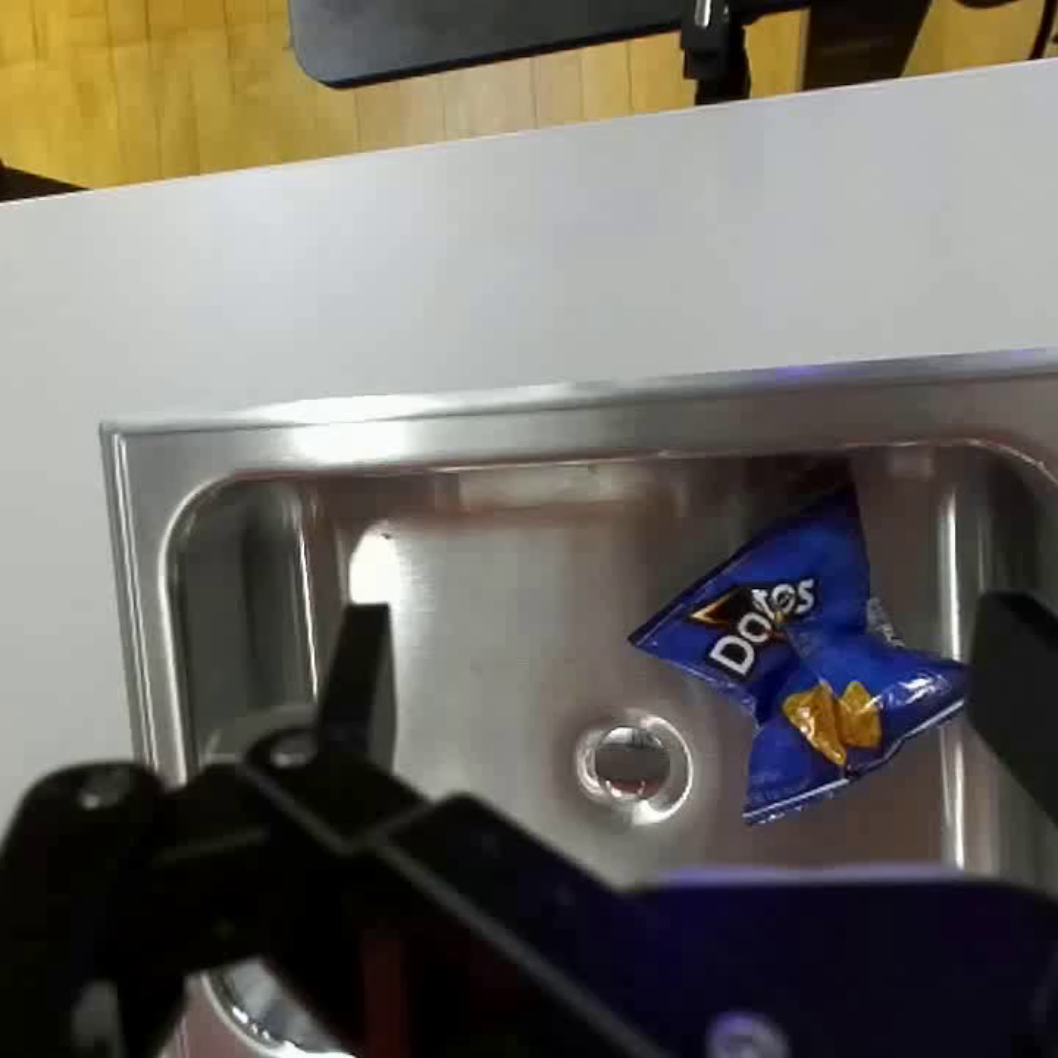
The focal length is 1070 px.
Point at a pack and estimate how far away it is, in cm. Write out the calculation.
Position in the image: (786, 645)
Edges: (733, 554), (870, 770)
Span in pixels = sqrt((870 - 733)^2 + (770 - 554)^2) = 256 px
Real span: about 12.0 cm
Depth = focal length * real span / span in pixels = 1070 * 12.0 / 256 = 50.2 cm
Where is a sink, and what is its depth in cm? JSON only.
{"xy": [634, 401], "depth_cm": 47.0}
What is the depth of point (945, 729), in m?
0.55
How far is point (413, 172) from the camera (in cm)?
48.9
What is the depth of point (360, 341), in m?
0.51
